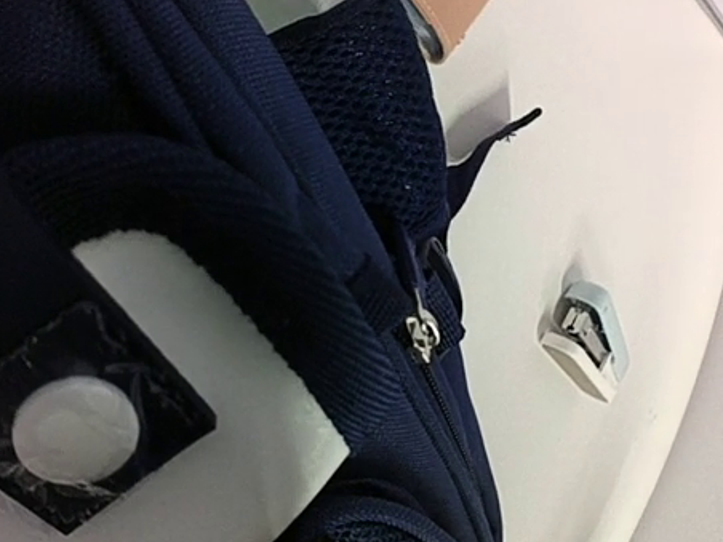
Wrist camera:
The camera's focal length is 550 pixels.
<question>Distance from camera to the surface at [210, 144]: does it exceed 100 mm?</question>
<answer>No.</answer>
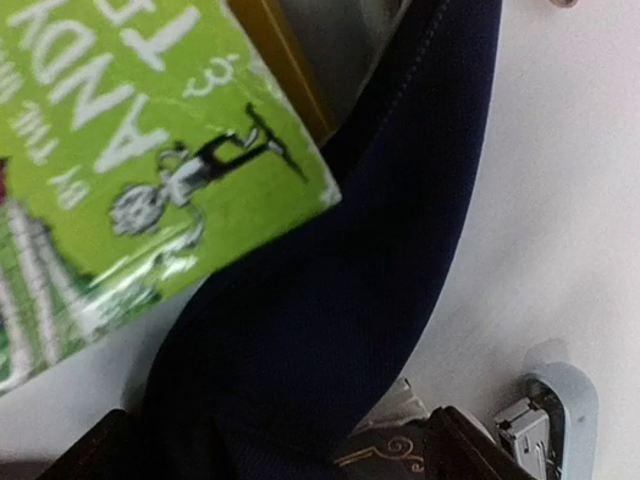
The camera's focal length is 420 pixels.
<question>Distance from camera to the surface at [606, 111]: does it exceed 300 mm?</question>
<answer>No.</answer>
